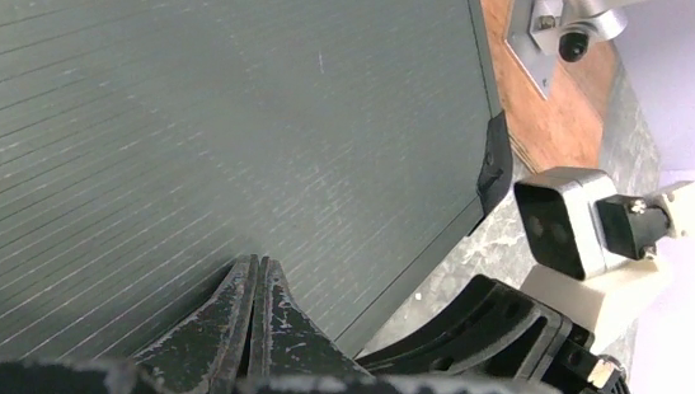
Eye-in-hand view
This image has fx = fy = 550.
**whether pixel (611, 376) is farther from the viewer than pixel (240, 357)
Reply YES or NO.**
YES

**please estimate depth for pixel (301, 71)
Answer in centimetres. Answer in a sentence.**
Along the camera's viewing axis, pixel (301, 71) is 16.4cm out.

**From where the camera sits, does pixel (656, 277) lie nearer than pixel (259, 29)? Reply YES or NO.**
NO

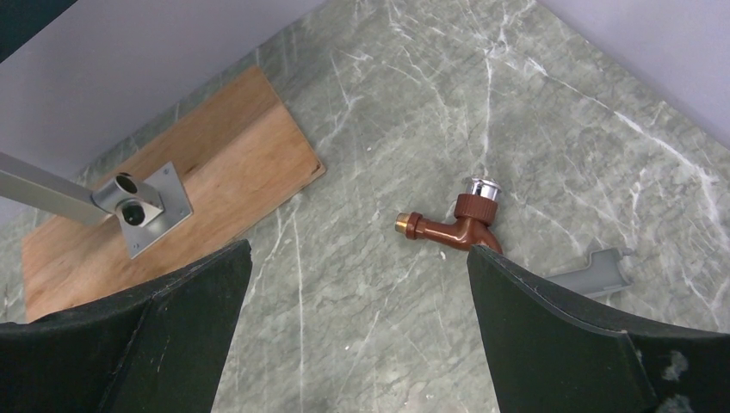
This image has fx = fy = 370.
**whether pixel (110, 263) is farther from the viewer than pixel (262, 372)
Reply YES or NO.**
YES

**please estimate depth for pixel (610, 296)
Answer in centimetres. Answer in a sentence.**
Along the camera's viewing axis, pixel (610, 296) is 31.1cm out.

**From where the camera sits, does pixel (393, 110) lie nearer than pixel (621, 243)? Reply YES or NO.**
NO

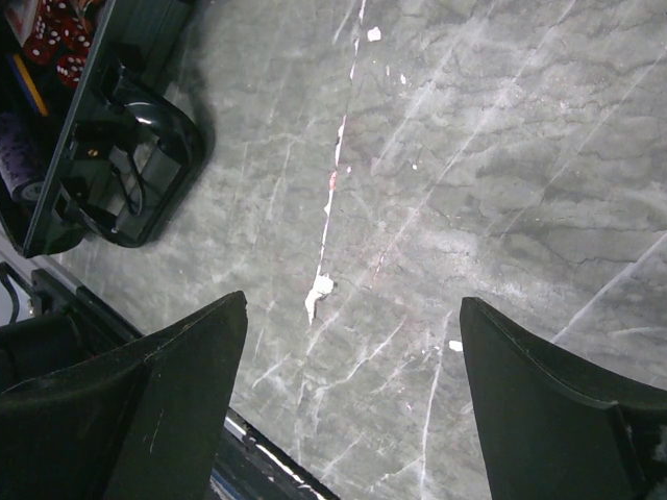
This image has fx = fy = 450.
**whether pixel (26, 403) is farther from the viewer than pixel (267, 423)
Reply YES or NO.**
NO

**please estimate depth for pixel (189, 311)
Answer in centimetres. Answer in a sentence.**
Along the camera's viewing axis, pixel (189, 311) is 34.0cm out.

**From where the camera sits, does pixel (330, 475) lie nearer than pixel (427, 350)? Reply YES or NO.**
NO

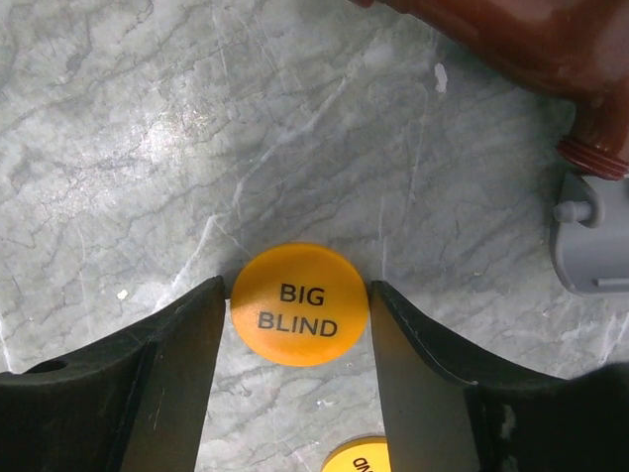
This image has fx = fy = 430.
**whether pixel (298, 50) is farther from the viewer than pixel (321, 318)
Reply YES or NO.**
NO

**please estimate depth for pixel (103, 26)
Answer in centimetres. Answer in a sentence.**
Along the camera's viewing axis, pixel (103, 26) is 12.2cm out.

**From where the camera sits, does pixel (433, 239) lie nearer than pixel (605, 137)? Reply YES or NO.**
NO

